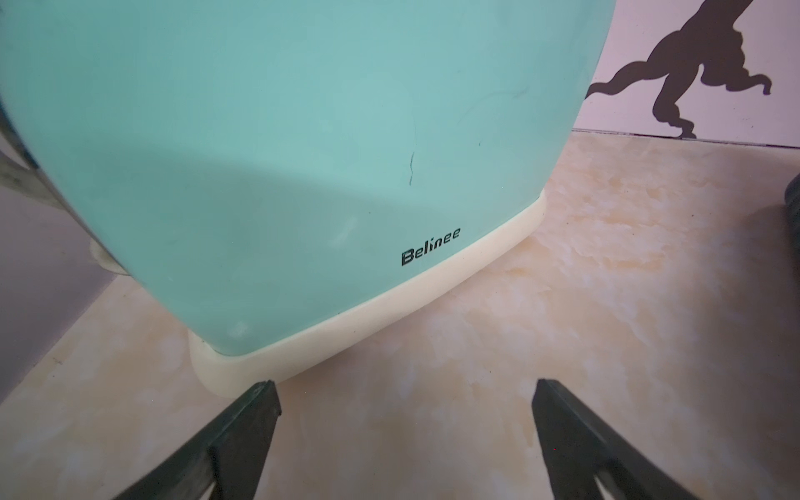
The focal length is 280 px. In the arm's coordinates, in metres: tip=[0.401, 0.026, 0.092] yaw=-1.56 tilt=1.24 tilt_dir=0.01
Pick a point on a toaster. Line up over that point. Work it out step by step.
Toaster: pixel (303, 130)
Where the gripper would land: (399, 447)
Gap right in the image ≈ -0.032 m
Gap up in the image ≈ 0.053 m
Image right, in the arm's axes = (cos(yaw), sin(yaw)) = (cos(-1.56), sin(-1.56)) = (0.011, -1.000)
Image up, in the arm's axes = (-sin(yaw), cos(yaw)) = (1.000, 0.011)
Move = gap right * image right + gap up * image up = -0.032 * (0.011, -1.000) + 0.053 * (1.000, 0.011) = (0.053, 0.033) m
Target = tip + move = (0.401, 0.026) + (0.053, 0.033) = (0.454, 0.059) m
Length of the move = sqrt(0.053^2 + 0.033^2) = 0.062 m
Lined up to begin with (within 0.02 m)? 0.062 >= 0.02, so no
